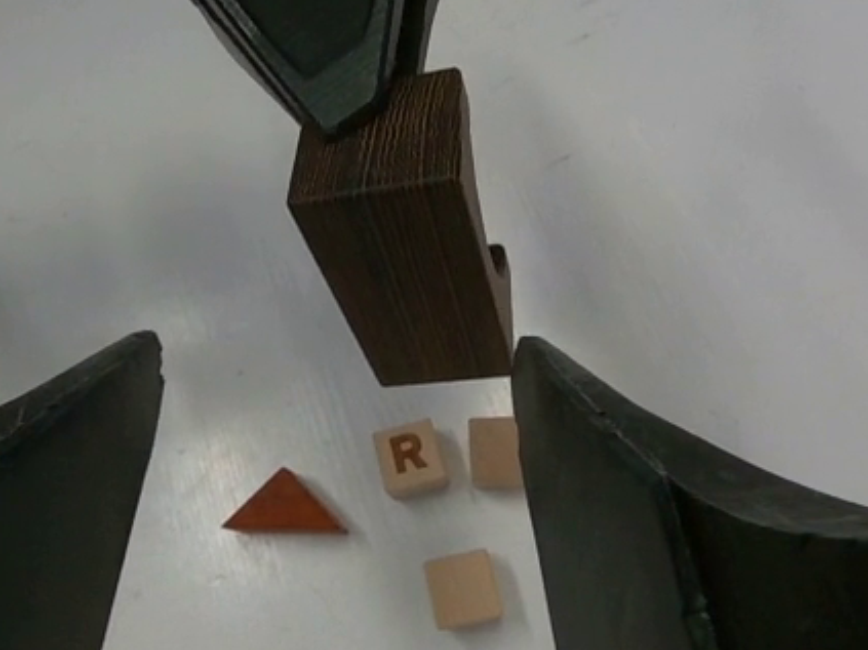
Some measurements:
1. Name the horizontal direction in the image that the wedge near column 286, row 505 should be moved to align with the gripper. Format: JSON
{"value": "right"}
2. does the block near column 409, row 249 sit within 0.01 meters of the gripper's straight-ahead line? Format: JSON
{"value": false}
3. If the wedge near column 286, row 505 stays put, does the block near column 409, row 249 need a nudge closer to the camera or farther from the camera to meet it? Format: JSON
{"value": "farther"}
